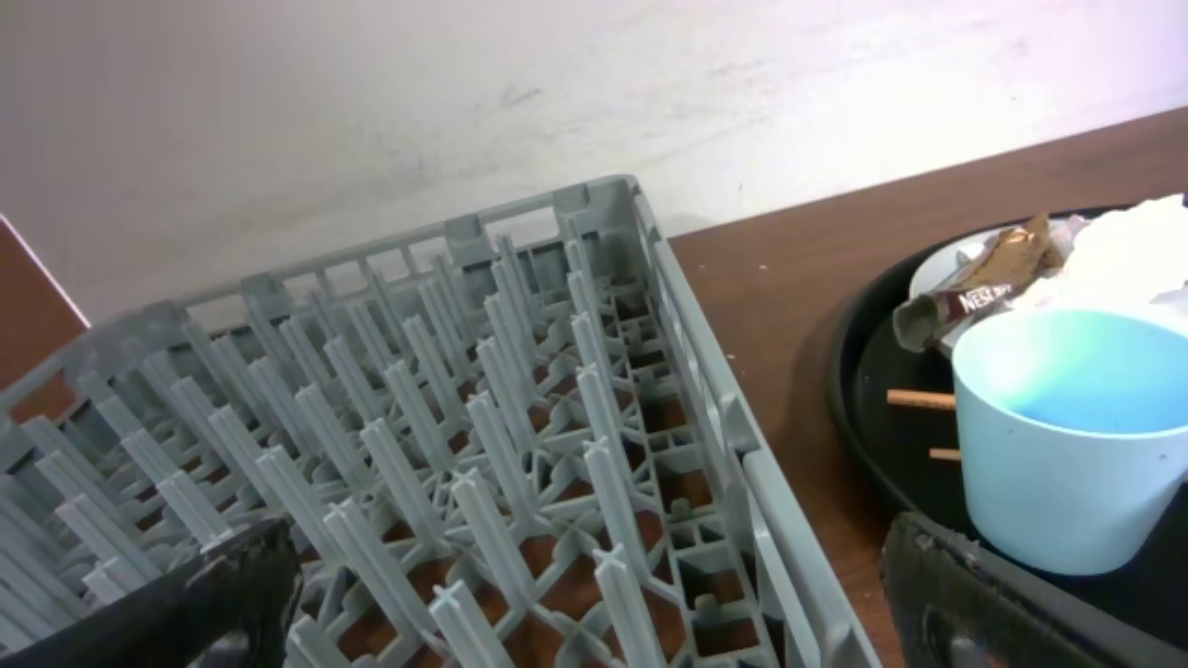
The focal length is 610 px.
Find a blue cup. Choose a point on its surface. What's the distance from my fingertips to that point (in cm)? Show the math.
Where the fingertips would meet: at (589, 548), depth ≈ 9.5 cm
Blue cup: at (1070, 377), depth ≈ 24.0 cm
Forward = object depth - fingertip depth = 24.0 - 9.5 = 14.5 cm
Right of the fingertips ≈ 19.1 cm
Down from the fingertips ≈ -1.7 cm
Total distance = √(forward² + right² + down²) = √(14.5² + 19.1² + (-1.7)²) = 24.0 cm
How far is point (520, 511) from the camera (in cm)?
30.9
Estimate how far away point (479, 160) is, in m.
0.58
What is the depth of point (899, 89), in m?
0.56
